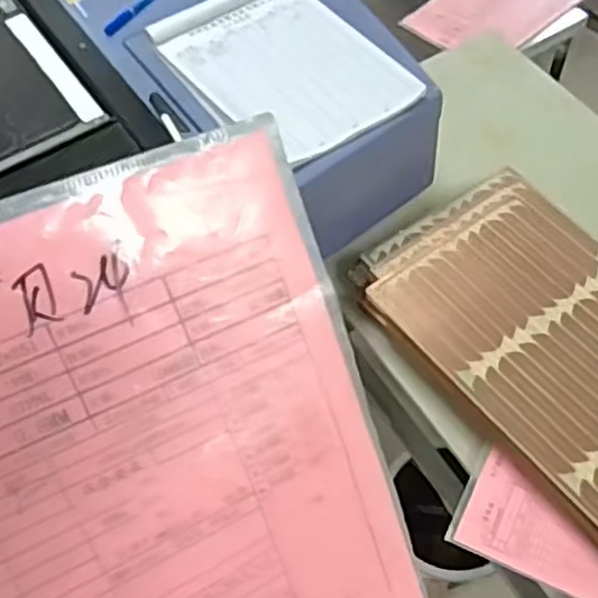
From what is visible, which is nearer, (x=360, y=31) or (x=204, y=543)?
(x=204, y=543)

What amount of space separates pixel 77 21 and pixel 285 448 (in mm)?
944

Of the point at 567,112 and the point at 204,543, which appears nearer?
the point at 204,543

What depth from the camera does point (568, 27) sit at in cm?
144.9

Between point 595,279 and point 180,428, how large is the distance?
78.0 centimetres

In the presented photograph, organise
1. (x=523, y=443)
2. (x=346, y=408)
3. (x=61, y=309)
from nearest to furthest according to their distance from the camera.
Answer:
(x=61, y=309), (x=346, y=408), (x=523, y=443)

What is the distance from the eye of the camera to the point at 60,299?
0.21m

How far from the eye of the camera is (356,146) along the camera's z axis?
0.85m

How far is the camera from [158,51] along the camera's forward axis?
3.113ft

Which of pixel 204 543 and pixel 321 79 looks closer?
pixel 204 543

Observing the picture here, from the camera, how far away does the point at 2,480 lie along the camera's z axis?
207mm

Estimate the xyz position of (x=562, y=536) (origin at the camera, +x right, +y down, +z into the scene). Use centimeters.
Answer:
(28.7, 25.9, 76.5)

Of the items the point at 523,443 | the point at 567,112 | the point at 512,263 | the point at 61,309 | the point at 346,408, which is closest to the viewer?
the point at 61,309

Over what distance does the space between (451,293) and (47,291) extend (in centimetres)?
73.1

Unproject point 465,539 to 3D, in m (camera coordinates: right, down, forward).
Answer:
(0.181, 0.262, 0.769)

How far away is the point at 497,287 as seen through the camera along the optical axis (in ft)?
2.92

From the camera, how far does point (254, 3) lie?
100.2 centimetres

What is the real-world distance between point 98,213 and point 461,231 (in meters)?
0.78

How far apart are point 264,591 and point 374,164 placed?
70.5 cm

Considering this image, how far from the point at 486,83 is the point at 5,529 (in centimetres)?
116.6

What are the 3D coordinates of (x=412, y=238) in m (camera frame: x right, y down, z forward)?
(0.147, -0.078, 0.944)

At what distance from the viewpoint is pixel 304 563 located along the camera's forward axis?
250 mm

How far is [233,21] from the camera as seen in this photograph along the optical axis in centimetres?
98.1
